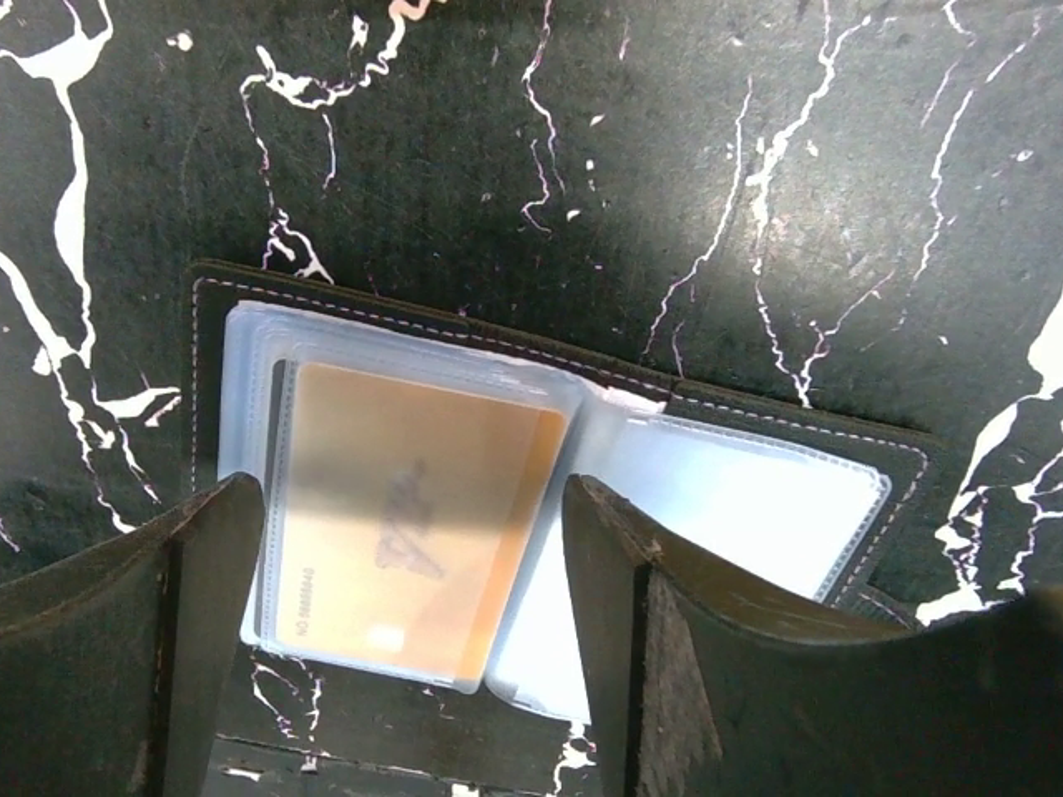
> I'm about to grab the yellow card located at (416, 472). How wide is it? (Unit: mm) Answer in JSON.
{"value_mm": 55}
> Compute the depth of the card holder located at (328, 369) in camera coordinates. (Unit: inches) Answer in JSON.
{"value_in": 5.9}
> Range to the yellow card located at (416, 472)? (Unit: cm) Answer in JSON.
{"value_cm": 15.8}
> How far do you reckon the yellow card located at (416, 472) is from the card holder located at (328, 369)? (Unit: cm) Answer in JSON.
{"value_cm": 3.0}
